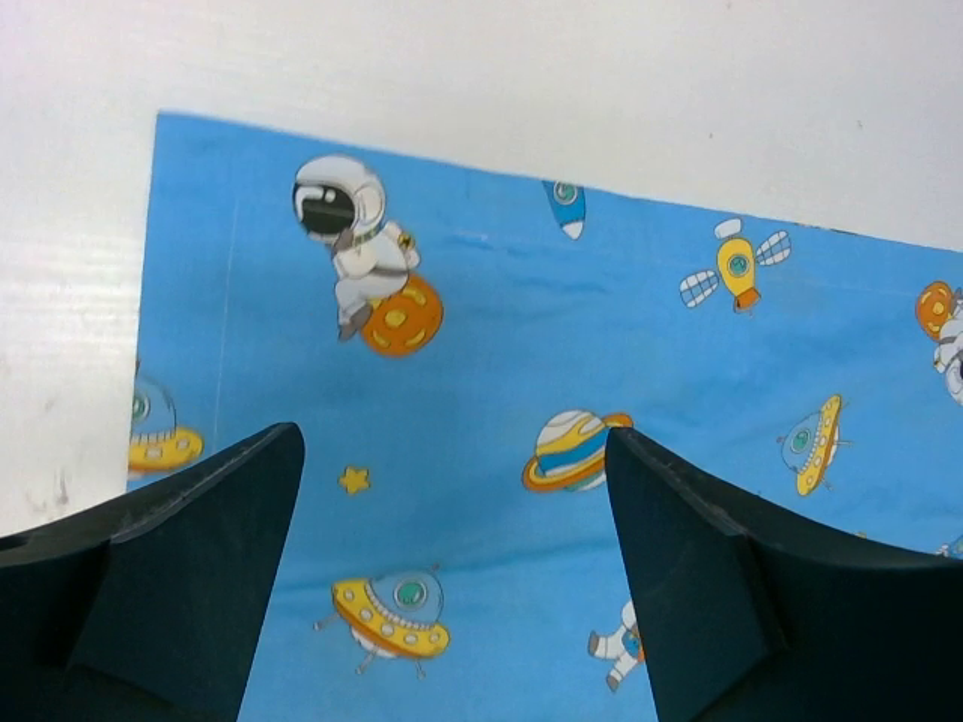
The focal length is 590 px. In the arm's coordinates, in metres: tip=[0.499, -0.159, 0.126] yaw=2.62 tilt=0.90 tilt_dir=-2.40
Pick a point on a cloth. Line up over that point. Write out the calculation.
Cloth: pixel (456, 327)
Spot straight below the gripper: (377, 403)
Error right in the picture: about 0.034 m
Error up in the picture: about 0.032 m
Picture right, in the arm's axes = (cos(yaw), sin(yaw)) = (cos(2.62), sin(2.62)) = (-0.867, 0.498)
Picture up, in the arm's axes = (-sin(yaw), cos(yaw)) = (-0.498, -0.867)
Move = error right * picture right + error up * picture up = 0.034 * (-0.867, 0.498) + 0.032 * (-0.498, -0.867) = (-0.045, -0.011) m
Target = tip + move = (0.499, -0.159) + (-0.045, -0.011) = (0.454, -0.170) m
Length of the move = sqrt((-0.045)^2 + (-0.011)^2) = 0.046 m
Lined up before the move (within 0.02 m)? 0.046 >= 0.02, so no
